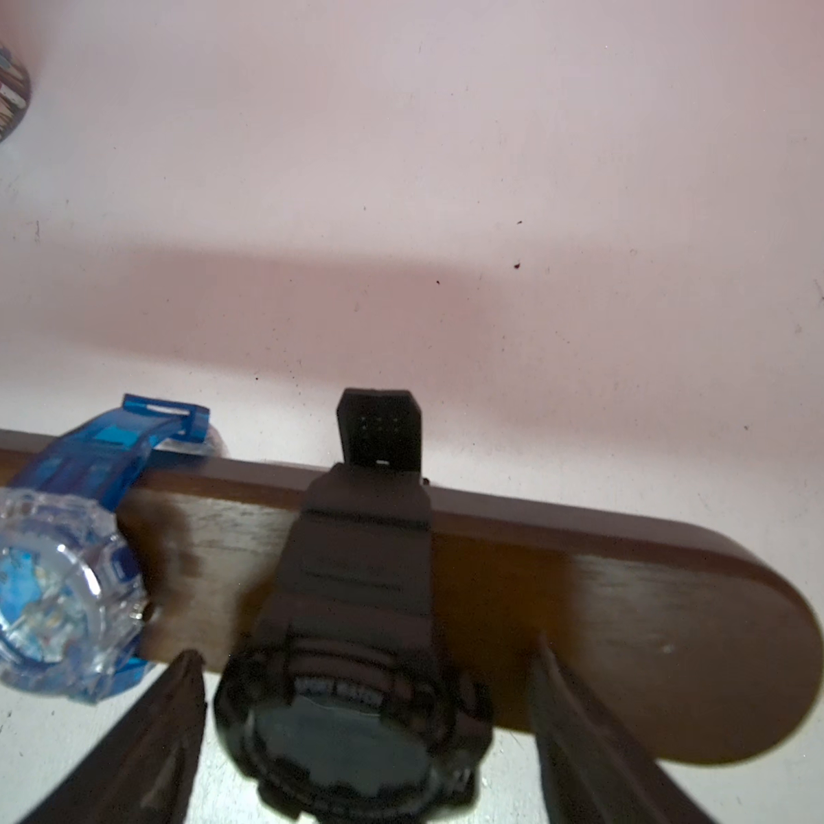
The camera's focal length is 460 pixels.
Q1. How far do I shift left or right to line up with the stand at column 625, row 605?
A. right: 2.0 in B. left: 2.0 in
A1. A. right: 2.0 in

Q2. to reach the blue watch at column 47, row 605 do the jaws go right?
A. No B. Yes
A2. A. No

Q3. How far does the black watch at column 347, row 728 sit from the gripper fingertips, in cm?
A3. 1.9 cm

